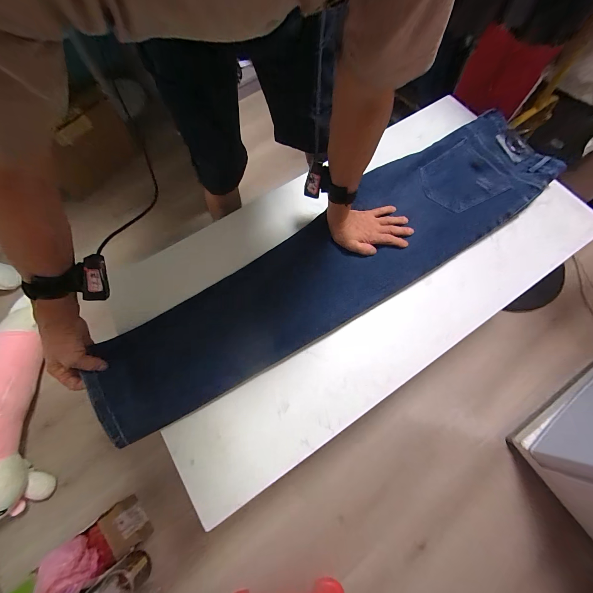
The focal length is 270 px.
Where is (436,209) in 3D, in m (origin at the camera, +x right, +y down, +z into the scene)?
(0.317, -0.197, 0.612)

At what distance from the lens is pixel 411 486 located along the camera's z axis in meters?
0.808

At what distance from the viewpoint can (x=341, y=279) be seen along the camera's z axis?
55.1cm

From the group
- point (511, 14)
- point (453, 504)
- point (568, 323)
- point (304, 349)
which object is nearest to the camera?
point (304, 349)

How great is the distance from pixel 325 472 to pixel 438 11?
3.549 ft

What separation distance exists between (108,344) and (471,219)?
30.58 inches

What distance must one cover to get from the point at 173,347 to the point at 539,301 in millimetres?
1252

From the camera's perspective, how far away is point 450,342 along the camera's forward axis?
20.43 inches

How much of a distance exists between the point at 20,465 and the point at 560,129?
199.1cm

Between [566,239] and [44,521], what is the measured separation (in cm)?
154.3

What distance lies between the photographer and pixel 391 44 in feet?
0.870

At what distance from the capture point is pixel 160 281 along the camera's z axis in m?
0.568

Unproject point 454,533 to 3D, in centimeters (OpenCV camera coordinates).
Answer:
(44.0, 66.0, 75.0)

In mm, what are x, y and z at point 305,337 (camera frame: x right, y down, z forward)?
(19, 81, 528)

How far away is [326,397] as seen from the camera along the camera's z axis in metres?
0.492

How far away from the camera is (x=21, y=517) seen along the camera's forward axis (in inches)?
31.43

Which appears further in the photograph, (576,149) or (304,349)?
(576,149)

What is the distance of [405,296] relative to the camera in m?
0.550

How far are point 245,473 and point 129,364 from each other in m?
0.279

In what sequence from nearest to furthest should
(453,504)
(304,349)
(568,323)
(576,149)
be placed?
(304,349) → (453,504) → (576,149) → (568,323)

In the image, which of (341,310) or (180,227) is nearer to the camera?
(341,310)

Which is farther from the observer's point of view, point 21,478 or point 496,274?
point 21,478

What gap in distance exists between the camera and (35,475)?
2.749 ft
